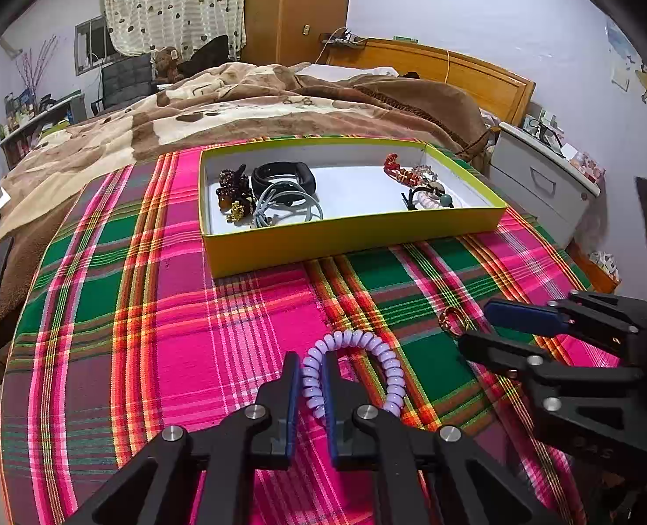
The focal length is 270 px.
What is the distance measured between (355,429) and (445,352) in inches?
3.67

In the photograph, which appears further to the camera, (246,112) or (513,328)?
(246,112)

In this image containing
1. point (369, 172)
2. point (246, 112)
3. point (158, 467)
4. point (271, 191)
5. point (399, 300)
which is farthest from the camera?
point (246, 112)

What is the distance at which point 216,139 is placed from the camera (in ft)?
1.662

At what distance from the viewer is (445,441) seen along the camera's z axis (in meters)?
0.058

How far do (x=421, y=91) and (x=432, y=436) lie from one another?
102.5 cm

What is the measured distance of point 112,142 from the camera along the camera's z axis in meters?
0.483

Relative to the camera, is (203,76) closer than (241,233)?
No

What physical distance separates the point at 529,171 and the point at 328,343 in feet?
3.042

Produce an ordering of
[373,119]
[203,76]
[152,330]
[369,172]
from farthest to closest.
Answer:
[203,76]
[373,119]
[369,172]
[152,330]

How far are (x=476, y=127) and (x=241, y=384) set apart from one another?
3.133 feet

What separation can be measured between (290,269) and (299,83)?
1341mm

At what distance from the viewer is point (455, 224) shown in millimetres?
213

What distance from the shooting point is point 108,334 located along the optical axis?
11.8 centimetres

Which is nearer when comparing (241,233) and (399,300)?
(241,233)

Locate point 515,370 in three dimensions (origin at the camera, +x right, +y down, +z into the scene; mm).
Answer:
(92, 48, 96)

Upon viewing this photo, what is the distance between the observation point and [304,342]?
13.6 centimetres

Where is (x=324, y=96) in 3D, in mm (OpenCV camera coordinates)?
(12, -673, 939)

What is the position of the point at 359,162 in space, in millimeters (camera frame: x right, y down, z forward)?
(44, -121, 308)

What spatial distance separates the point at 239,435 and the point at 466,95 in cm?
103.5

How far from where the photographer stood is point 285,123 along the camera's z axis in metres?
0.604

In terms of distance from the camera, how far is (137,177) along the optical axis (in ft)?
0.844

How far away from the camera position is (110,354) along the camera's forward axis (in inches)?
4.32
